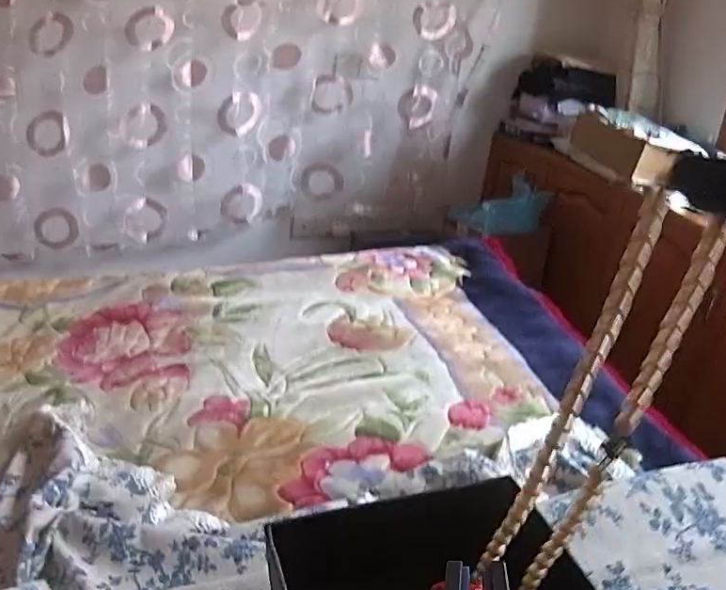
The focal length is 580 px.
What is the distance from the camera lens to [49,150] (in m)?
1.651

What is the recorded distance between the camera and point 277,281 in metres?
1.255

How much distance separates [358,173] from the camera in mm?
2056

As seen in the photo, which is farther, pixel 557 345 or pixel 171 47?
pixel 171 47

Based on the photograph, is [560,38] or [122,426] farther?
[560,38]

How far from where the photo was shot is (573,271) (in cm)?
180.5

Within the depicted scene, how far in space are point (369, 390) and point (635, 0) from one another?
1.788 metres

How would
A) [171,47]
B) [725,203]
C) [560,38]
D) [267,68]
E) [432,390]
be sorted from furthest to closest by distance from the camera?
[560,38], [267,68], [171,47], [432,390], [725,203]

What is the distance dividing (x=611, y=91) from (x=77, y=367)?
6.352 feet

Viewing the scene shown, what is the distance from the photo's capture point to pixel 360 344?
105.1 cm

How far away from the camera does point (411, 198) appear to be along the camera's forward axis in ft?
7.060

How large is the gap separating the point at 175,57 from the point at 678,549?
6.116 feet

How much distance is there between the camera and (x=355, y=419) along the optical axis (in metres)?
0.841

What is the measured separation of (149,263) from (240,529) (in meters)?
1.560

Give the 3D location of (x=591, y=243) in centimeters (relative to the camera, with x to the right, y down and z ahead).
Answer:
(69.9, -18.3, 171.6)

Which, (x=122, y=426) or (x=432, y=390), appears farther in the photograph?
(x=432, y=390)

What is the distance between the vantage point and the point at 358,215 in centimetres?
212.6

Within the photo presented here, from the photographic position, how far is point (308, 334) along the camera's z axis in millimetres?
1075

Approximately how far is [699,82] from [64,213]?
85.66 inches

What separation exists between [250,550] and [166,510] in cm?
16.5

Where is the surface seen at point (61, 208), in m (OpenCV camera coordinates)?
(-1.009, -0.339, 1.744)

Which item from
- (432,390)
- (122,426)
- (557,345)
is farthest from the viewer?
(557,345)

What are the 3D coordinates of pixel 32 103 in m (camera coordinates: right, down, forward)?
(-1.065, -0.664, 1.568)
